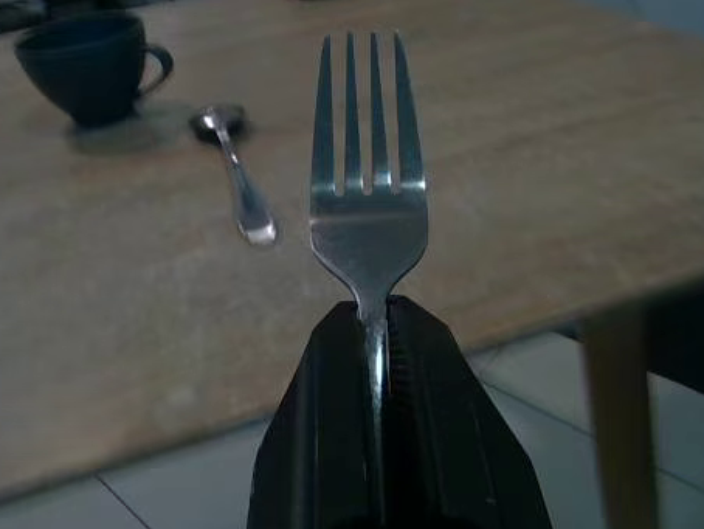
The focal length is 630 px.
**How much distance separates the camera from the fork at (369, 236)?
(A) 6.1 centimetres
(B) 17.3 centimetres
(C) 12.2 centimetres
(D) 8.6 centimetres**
C

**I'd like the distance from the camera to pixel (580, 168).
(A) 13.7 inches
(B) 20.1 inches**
A

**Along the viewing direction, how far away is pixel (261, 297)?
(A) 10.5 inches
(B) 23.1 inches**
A

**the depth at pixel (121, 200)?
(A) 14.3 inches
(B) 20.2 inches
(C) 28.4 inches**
A

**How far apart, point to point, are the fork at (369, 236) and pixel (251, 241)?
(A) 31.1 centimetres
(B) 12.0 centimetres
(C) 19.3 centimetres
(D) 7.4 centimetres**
C

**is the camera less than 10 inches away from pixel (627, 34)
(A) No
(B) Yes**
A

